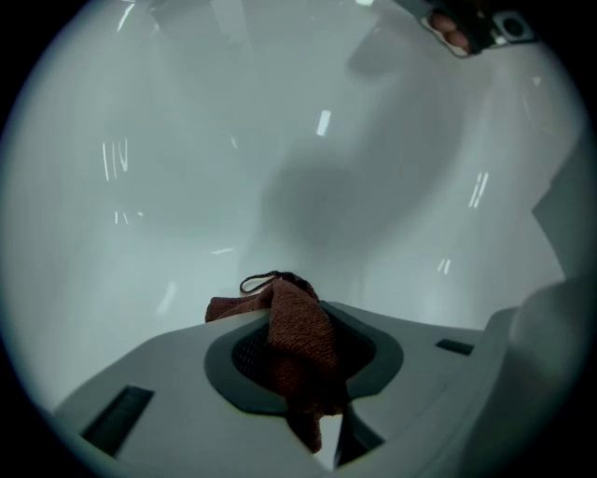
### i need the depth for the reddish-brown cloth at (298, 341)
It's 66 mm away.

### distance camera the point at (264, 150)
Roughly 154 mm.

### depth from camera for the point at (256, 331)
It's 68 mm away.

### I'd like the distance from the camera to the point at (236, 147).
About 149 mm.

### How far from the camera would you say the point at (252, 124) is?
Around 141 mm.

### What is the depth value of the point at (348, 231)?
It's 195 mm away.

